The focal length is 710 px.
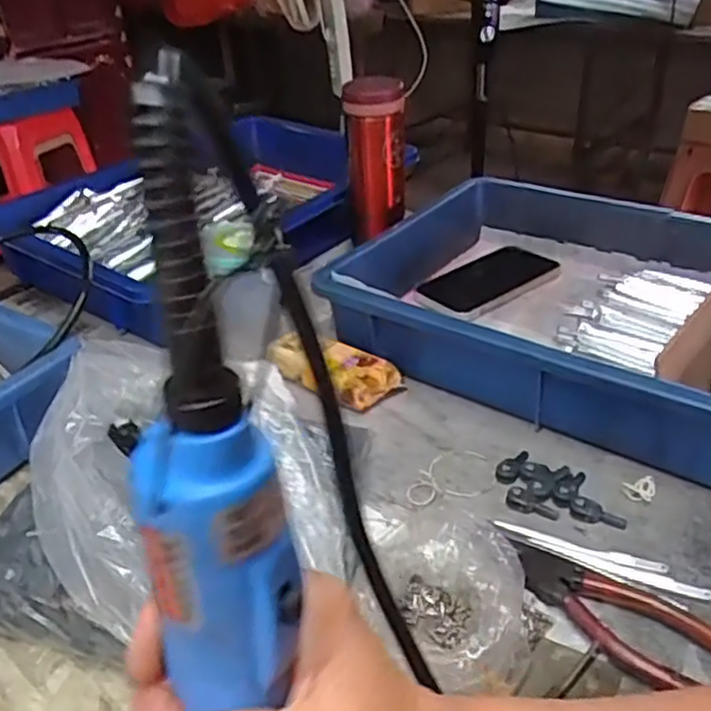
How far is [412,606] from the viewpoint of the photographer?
39.9 cm

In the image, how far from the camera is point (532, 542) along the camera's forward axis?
1.429 ft

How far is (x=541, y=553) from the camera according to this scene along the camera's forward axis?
42.5 cm

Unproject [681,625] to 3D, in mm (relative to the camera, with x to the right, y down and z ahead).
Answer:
(173, 143, 375)

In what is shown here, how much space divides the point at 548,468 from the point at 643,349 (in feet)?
0.47

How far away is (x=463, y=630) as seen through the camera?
1.253 feet

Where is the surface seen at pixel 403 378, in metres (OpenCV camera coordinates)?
(0.040, 0.019, 0.583)

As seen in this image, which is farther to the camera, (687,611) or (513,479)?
(513,479)

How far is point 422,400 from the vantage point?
56.3 centimetres

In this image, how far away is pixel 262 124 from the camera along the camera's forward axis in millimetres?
937

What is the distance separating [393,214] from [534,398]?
0.31m

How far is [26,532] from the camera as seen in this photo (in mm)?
397

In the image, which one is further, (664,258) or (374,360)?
(664,258)

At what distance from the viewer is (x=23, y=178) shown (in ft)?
6.02

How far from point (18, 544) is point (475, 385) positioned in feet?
1.08

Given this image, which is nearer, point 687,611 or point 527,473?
point 687,611

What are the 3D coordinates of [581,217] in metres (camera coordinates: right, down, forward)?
(0.220, -0.135, 0.690)

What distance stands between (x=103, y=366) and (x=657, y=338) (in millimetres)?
417

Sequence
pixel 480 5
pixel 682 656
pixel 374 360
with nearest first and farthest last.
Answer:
1. pixel 682 656
2. pixel 374 360
3. pixel 480 5

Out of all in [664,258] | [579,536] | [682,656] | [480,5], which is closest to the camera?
[682,656]

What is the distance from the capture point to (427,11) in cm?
189.4

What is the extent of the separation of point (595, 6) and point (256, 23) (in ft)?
3.15

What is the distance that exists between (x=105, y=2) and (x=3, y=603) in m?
2.14
